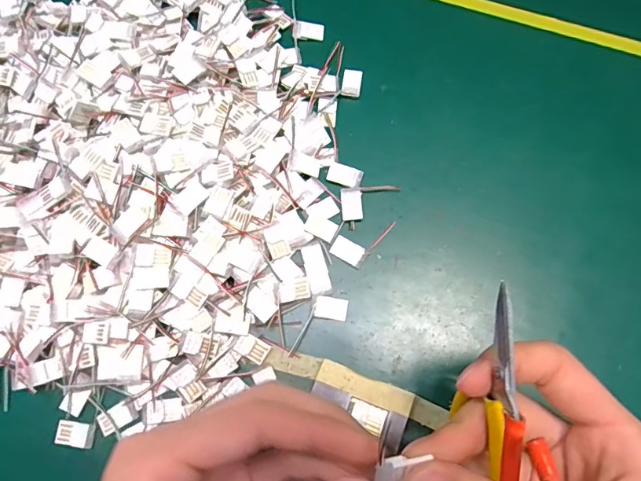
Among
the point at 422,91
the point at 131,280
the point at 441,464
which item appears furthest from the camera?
the point at 422,91

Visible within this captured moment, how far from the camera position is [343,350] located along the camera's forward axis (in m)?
0.245

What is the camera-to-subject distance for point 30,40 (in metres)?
0.282

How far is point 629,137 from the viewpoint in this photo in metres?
0.273

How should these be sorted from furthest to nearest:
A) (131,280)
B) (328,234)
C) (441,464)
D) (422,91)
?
(422,91) > (328,234) > (131,280) > (441,464)

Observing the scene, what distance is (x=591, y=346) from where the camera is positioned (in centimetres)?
23.9

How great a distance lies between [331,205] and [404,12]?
147 mm

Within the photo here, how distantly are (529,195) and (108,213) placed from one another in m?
0.234

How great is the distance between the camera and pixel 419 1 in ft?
1.017

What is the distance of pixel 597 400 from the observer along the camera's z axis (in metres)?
0.169

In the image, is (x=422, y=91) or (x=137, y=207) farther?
(x=422, y=91)

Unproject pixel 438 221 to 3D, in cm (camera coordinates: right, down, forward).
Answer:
(6.8, -1.1, 26.4)

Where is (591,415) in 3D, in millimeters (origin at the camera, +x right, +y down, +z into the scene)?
(100, 65, 169)

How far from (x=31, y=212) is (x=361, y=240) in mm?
180

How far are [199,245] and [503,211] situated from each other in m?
0.172

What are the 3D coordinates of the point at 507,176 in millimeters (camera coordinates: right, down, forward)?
(110, -38, 269)

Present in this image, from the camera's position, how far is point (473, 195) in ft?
0.877

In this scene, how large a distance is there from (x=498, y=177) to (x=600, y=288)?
0.269 feet

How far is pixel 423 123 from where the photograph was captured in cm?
28.3

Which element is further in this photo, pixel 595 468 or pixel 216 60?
pixel 216 60

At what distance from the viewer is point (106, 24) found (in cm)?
28.3

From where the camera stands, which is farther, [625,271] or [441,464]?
[625,271]

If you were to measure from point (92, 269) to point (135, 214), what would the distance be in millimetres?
36
